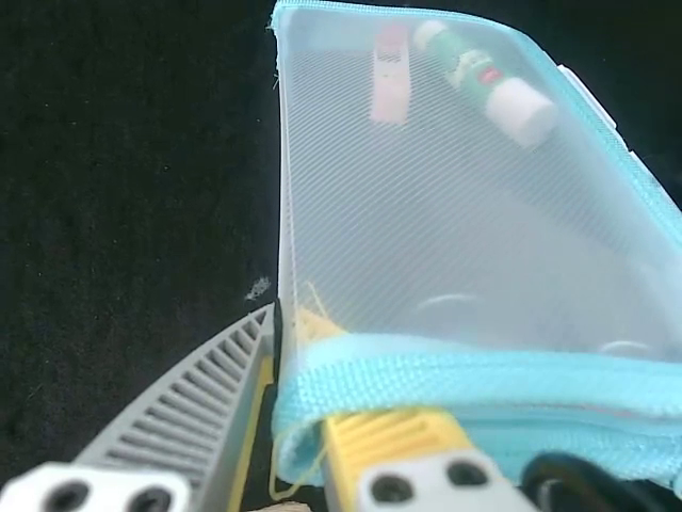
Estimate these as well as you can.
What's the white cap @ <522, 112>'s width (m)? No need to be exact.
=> 0.03 m.
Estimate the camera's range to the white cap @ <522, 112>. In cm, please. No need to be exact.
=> 22 cm.
